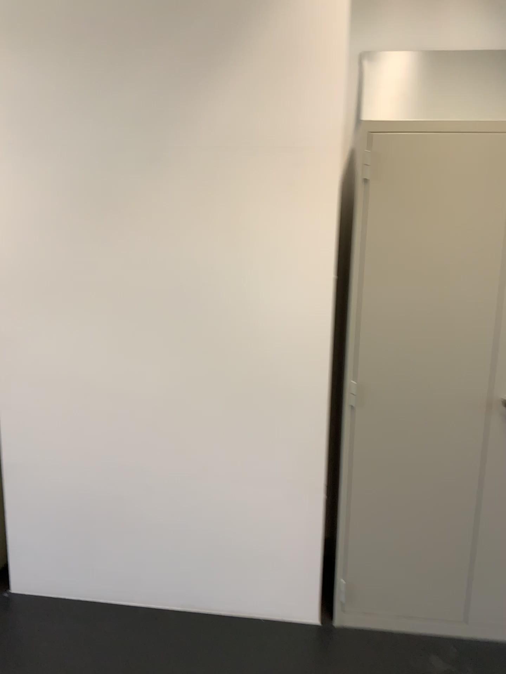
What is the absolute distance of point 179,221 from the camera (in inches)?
79.4

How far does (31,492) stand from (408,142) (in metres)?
1.97

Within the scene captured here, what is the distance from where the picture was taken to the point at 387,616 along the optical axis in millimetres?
2189

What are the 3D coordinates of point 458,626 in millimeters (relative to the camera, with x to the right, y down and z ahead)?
(790, 1137, 2152)

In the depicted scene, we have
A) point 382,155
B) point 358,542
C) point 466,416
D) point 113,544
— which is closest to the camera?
point 382,155

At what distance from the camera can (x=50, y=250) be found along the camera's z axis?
6.88ft

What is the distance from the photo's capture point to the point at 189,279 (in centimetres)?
205

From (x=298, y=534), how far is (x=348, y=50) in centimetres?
177

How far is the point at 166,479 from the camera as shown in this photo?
7.27 ft

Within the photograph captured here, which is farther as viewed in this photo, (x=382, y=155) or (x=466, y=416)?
(x=466, y=416)

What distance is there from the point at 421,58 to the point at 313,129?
72cm

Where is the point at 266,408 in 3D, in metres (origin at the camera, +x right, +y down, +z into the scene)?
(0.05, 0.29, 2.11)

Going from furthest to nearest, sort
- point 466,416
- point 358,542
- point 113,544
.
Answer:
point 113,544, point 358,542, point 466,416

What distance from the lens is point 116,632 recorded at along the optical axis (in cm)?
216

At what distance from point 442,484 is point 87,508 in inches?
54.9

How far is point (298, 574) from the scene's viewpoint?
2.21 metres

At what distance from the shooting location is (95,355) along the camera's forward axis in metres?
2.15

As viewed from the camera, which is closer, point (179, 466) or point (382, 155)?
point (382, 155)

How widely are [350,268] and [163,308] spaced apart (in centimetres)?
70

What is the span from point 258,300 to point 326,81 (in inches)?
30.3

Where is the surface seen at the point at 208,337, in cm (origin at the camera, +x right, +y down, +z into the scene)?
(-16, 3, 208)

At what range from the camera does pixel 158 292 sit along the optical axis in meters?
2.08

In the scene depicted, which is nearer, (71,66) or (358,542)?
(71,66)
